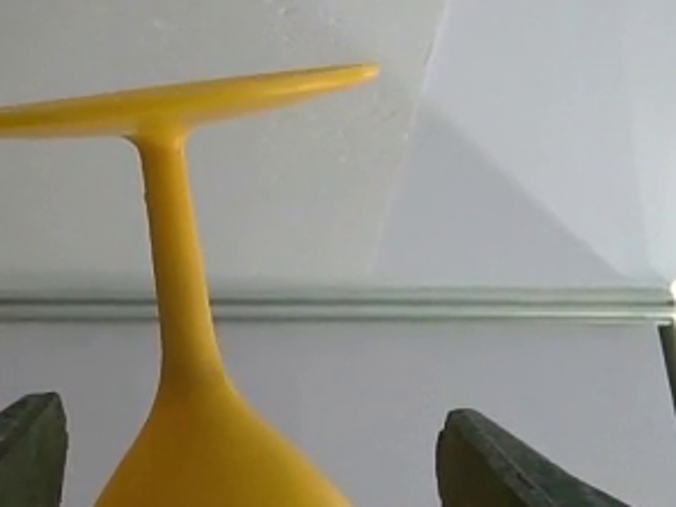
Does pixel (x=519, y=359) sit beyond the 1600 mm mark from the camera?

nope

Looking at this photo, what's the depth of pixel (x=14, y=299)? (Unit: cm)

approximately 97.3 cm

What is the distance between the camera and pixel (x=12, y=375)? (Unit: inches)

approximately 37.4 in

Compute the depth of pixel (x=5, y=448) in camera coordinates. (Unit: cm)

approximately 11.3 cm

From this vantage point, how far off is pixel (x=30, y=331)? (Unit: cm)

approximately 97.7 cm

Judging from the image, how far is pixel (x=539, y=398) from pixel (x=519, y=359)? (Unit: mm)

approximately 50 mm

